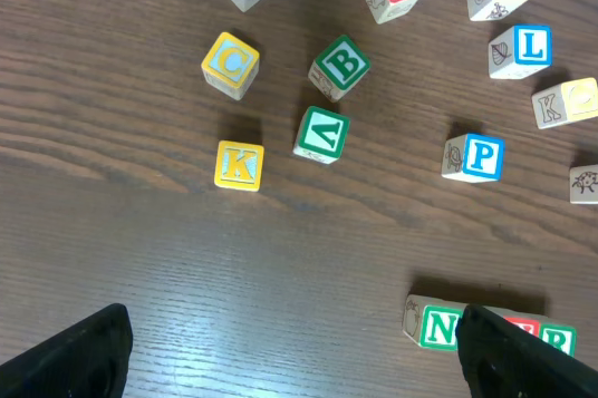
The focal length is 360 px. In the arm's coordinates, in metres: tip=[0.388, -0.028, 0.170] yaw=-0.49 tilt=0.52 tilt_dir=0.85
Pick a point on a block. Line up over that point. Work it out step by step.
Block: at (230, 64)
Going straight down, the gripper lands at: (258, 255)
Error right in the picture ≈ -0.023 m
Error up in the picture ≈ 0.130 m
Picture right, in the arm's axes = (cos(yaw), sin(yaw)) = (cos(-0.49), sin(-0.49)) = (0.882, -0.471)
Picture up, in the arm's axes = (-sin(yaw), cos(yaw)) = (0.471, 0.882)
Move = error right × picture right + error up × picture up = -0.023 × (0.882, -0.471) + 0.130 × (0.471, 0.882) = (0.041, 0.125) m
Goal = tip + move = (0.388, -0.028) + (0.041, 0.125) = (0.429, 0.097) m
Length of the move = √(0.041² + 0.125²) = 0.132 m
Lined up already (within 0.02 m)? 0.132 ≥ 0.02, so no
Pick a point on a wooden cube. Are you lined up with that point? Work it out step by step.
Wooden cube: at (520, 50)
Going straight down, the gripper lands at: (258, 255)
Error right in the picture ≈ 0.189 m
Error up in the picture ≈ 0.154 m
Picture right, in the arm's axes = (cos(yaw), sin(yaw)) = (cos(-0.49), sin(-0.49)) = (0.882, -0.471)
Picture up, in the arm's axes = (-sin(yaw), cos(yaw)) = (0.471, 0.882)
Move = error right × picture right + error up × picture up = 0.189 × (0.882, -0.471) + 0.154 × (0.471, 0.882) = (0.239, 0.047) m
Goal = tip + move = (0.388, -0.028) + (0.239, 0.047) = (0.627, 0.019) m
Length of the move = √(0.239² + 0.047²) = 0.244 m
Lined up (within 0.02 m)? 0.244 ≥ 0.02, so no
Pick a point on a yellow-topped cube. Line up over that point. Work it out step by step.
Yellow-topped cube: at (240, 156)
Going straight down, the gripper lands at: (258, 255)
Error right in the picture ≈ -0.015 m
Error up in the picture ≈ 0.068 m
Picture right, in the arm's axes = (cos(yaw), sin(yaw)) = (cos(-0.49), sin(-0.49)) = (0.882, -0.471)
Picture up, in the arm's axes = (-sin(yaw), cos(yaw)) = (0.471, 0.882)
Move = error right × picture right + error up × picture up = -0.015 × (0.882, -0.471) + 0.068 × (0.471, 0.882) = (0.019, 0.067) m
Goal = tip + move = (0.388, -0.028) + (0.019, 0.067) = (0.407, 0.039) m
Length of the move = √(0.019² + 0.067²) = 0.070 m
Lined up already (within 0.02 m)? 0.070 ≥ 0.02, so no
